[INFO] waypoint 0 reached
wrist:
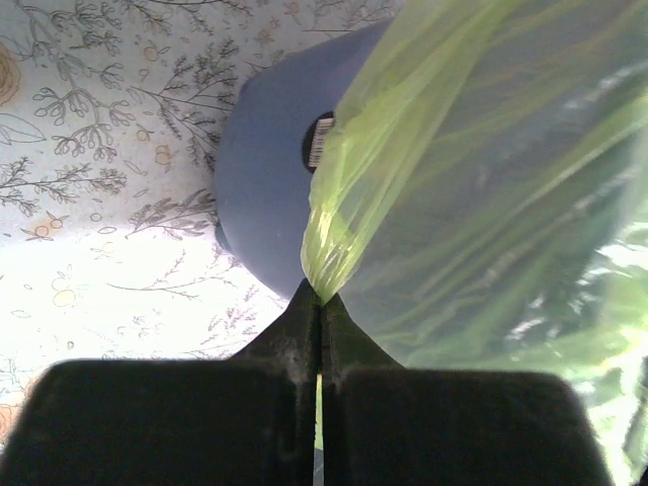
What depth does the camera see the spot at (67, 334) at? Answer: 10.6 inches
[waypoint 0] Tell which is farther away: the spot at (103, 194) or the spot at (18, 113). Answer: the spot at (103, 194)
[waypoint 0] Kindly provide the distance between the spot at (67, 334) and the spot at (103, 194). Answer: 3.9 inches
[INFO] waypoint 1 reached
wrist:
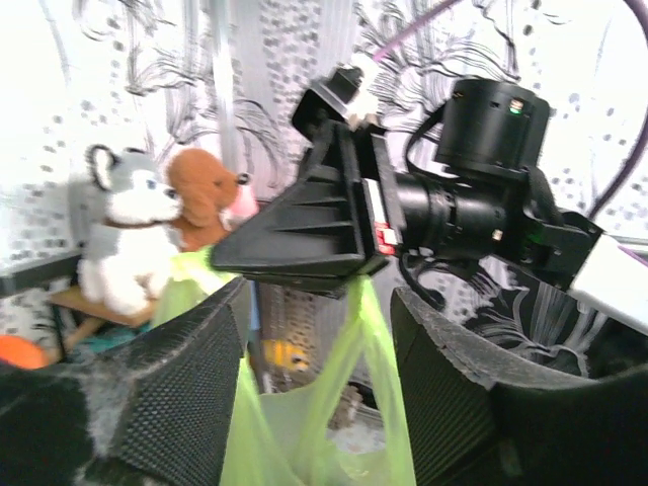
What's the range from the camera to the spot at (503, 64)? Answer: 26.0 inches
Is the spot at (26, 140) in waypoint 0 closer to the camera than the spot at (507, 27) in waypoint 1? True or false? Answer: true
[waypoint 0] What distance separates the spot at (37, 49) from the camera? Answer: 9.0 inches
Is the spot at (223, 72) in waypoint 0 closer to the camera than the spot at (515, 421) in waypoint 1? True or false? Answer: false
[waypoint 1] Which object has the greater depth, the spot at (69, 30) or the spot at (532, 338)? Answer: the spot at (532, 338)
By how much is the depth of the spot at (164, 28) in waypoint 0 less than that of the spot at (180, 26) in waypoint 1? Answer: 21.9 inches
